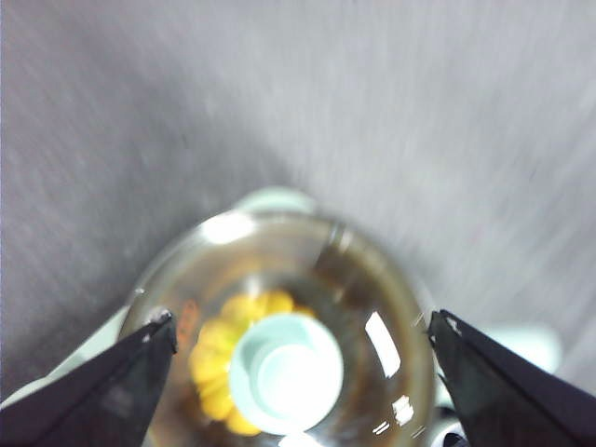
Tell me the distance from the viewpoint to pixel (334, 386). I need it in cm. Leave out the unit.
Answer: 18.1
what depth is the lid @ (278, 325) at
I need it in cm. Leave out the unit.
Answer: 18.8
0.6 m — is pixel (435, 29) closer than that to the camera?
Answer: yes
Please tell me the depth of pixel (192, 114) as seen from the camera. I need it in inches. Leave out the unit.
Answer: 15.0
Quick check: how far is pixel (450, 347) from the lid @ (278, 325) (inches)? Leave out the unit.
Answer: 3.7
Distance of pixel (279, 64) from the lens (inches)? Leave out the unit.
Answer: 15.8
